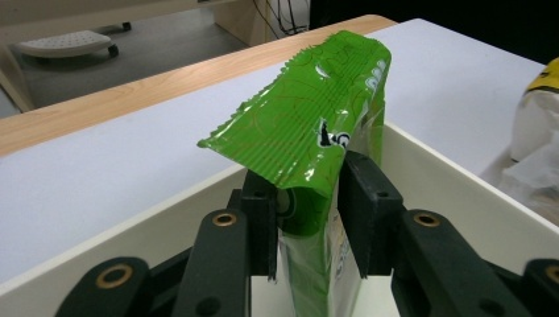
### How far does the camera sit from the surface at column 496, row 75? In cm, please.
38.7 cm

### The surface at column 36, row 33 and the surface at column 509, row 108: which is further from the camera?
the surface at column 36, row 33

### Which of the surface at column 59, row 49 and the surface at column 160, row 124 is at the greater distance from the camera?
the surface at column 59, row 49

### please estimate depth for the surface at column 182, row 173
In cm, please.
24.4 cm

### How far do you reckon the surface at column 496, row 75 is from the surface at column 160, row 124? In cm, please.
43.5 cm

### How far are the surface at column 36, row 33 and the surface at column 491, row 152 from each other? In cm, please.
138.2 cm

